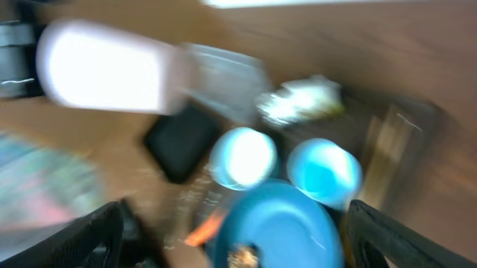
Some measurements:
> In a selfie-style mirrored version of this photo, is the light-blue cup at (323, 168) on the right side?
no
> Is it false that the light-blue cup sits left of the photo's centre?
yes
